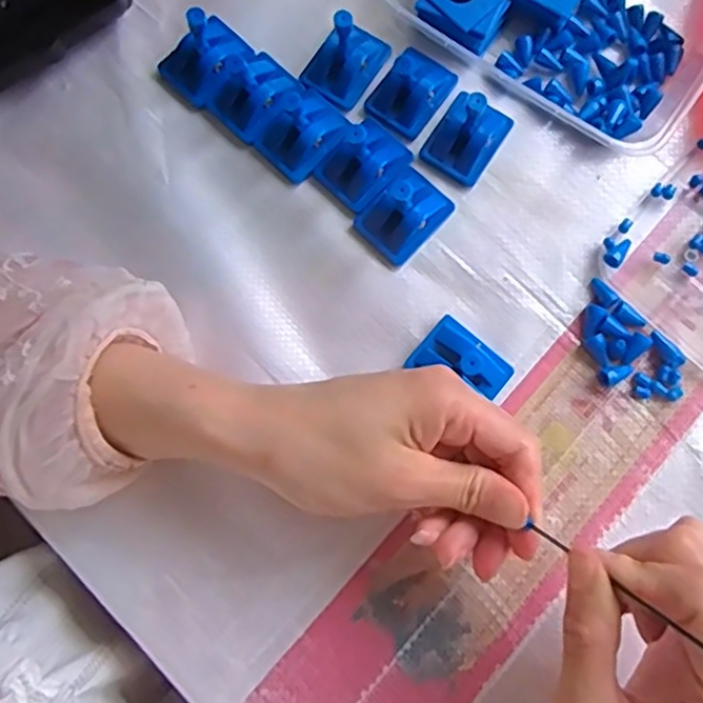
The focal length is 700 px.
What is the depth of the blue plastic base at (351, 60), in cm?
36.5
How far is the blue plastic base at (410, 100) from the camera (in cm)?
37.2
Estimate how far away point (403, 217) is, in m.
0.348
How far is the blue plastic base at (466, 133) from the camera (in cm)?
35.6
